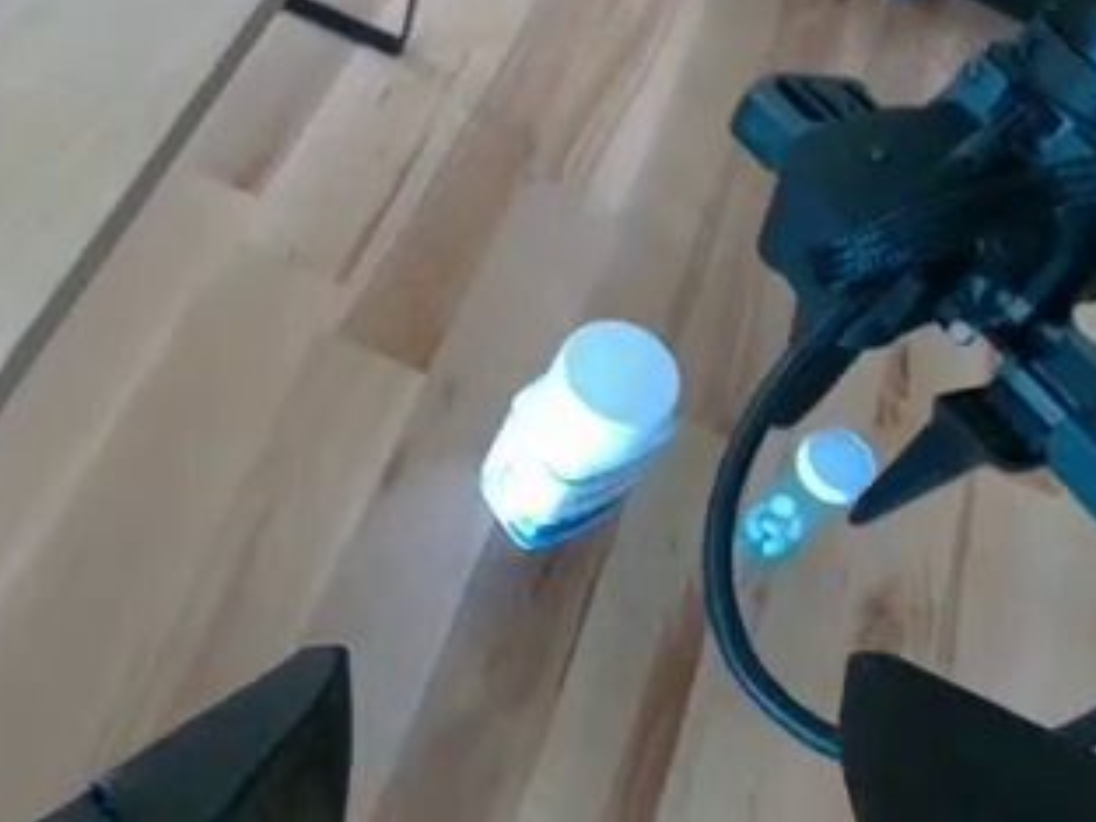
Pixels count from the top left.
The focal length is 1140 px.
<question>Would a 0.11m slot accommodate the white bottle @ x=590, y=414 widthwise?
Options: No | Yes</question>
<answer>Yes</answer>
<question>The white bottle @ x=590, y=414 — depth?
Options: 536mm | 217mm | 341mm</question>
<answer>341mm</answer>
